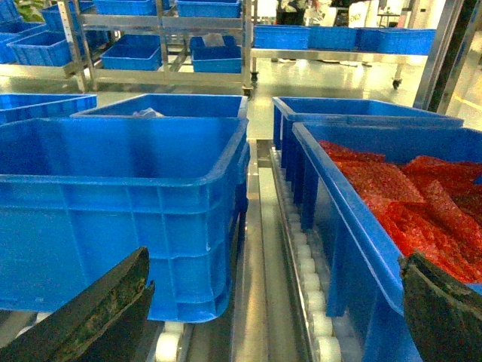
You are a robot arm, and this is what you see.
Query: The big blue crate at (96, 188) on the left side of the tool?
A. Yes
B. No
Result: A. Yes
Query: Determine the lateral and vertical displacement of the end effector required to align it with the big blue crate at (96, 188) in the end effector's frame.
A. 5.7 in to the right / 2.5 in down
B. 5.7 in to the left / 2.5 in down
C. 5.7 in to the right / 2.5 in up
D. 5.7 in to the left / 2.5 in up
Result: B. 5.7 in to the left / 2.5 in down
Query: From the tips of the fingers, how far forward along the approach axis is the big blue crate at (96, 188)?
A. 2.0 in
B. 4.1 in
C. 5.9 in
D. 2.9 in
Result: C. 5.9 in
